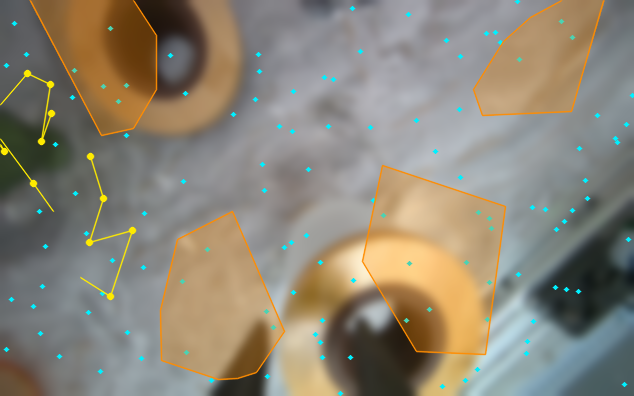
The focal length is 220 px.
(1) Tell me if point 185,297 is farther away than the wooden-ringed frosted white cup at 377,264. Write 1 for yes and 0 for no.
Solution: 1
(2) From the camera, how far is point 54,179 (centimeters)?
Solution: 17.0 cm
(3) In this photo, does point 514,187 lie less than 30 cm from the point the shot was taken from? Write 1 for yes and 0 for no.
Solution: 1
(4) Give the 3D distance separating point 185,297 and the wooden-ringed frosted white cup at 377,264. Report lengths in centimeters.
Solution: 18.2 cm
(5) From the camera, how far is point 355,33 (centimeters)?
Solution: 16.9 cm
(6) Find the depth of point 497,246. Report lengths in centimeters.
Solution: 21.3 cm
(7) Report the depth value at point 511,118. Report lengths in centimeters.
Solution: 19.1 cm
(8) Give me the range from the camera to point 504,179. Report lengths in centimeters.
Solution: 20.0 cm
